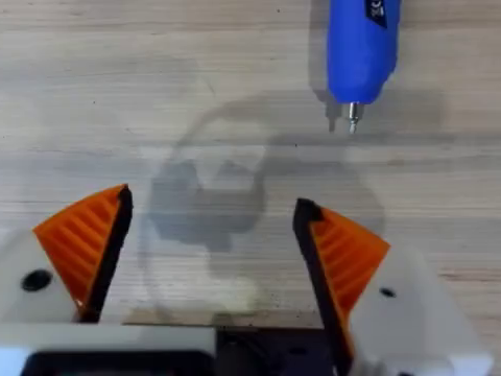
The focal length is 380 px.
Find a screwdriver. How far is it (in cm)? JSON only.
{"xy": [362, 41], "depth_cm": 24.9}
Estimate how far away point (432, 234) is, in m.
0.307
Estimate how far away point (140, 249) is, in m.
0.322
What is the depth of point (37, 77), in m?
0.307
